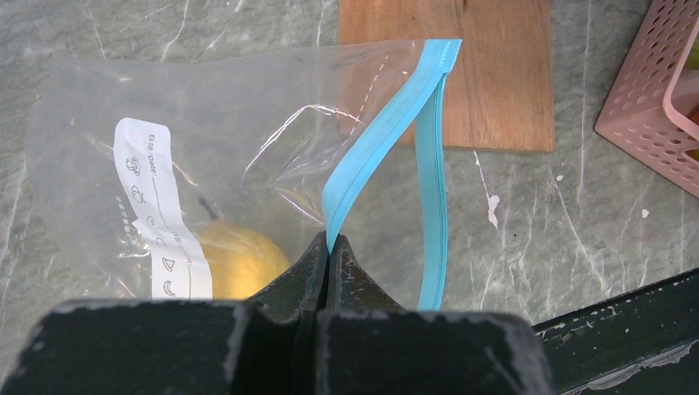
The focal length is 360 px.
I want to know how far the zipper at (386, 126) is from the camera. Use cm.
Approx. 13.2 cm
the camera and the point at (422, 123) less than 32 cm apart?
Yes
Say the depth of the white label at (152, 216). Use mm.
Approx. 304 mm
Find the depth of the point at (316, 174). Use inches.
Approx. 12.9 in
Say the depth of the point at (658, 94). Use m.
Approx. 0.309 m
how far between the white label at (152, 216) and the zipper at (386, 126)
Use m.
Approx. 0.254 m
